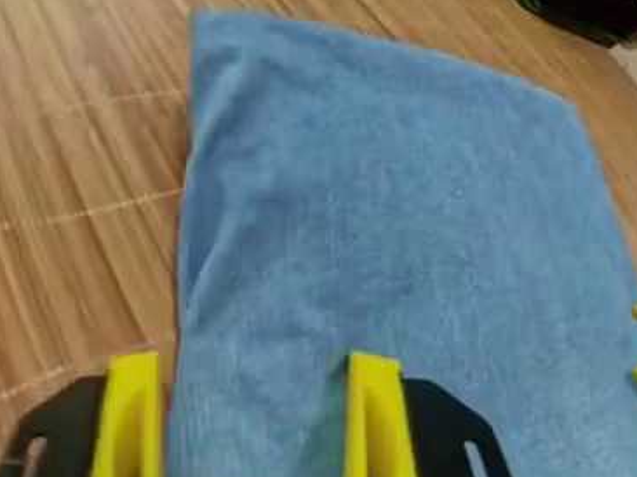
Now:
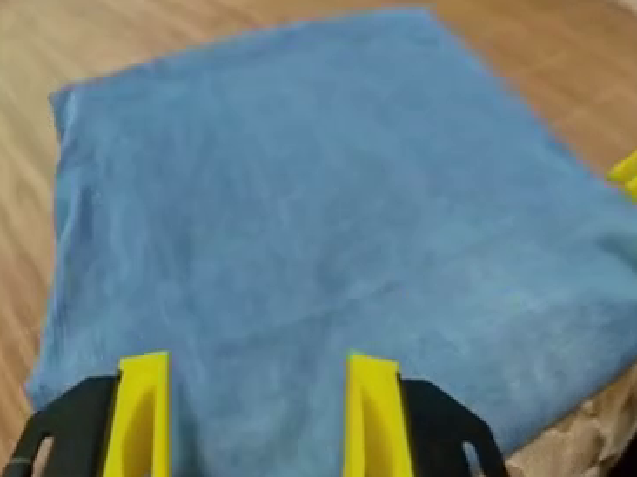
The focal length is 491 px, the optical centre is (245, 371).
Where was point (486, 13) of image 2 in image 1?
[578, 103]
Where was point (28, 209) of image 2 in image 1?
[100, 165]
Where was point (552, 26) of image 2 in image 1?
[625, 140]
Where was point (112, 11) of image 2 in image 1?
out of view
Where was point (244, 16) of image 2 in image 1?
[368, 8]
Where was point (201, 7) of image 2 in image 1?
out of view
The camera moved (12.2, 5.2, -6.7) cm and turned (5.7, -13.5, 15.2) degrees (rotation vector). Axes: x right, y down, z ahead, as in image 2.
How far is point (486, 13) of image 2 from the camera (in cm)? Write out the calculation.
Same point in image 1: (578, 103)
Lens distortion: too large to triangulate
Depth by eye ≈ 49.3 cm
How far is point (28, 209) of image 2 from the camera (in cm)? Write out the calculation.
Same point in image 1: (100, 165)
Lens distortion: too large to triangulate
Depth by eye ≈ 33.9 cm
